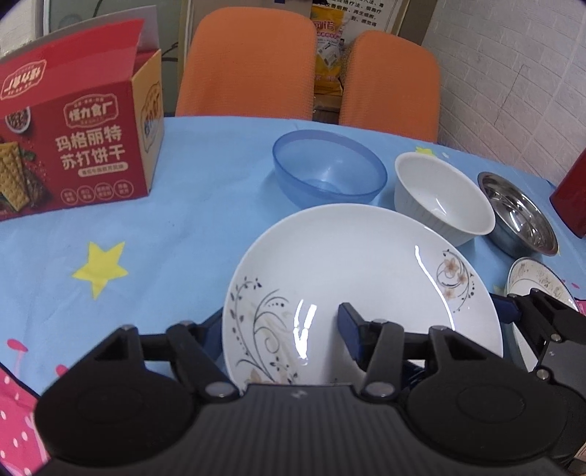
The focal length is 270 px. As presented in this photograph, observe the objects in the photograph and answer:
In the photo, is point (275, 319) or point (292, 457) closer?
point (292, 457)

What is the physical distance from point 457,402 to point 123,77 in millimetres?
232

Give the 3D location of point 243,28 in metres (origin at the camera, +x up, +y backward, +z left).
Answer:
(0.566, -0.541, 0.154)

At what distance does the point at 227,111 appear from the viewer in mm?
659

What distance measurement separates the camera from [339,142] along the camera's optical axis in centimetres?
25.7

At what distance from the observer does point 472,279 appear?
0.161 meters

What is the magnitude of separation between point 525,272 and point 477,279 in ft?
0.455

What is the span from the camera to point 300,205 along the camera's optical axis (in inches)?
8.62

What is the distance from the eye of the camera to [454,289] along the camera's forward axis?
0.167 meters

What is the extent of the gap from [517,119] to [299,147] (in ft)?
2.684

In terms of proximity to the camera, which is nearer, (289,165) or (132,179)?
(132,179)

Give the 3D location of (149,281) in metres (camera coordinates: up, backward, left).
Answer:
(-0.026, -0.164, 0.103)

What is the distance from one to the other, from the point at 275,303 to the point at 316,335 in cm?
3.1

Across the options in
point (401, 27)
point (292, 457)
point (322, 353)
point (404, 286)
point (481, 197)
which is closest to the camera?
point (292, 457)

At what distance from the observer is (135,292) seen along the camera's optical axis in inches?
6.16

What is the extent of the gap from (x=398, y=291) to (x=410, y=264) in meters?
0.022

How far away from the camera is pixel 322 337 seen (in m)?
0.152

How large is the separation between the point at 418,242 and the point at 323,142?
139 mm

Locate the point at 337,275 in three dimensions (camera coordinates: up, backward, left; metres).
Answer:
(-0.020, -0.170, -0.022)

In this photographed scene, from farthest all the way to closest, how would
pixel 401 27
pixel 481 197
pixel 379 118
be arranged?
pixel 401 27
pixel 379 118
pixel 481 197

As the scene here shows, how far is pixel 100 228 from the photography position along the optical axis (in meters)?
0.180

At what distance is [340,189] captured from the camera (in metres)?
0.269

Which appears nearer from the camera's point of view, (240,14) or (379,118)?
(240,14)
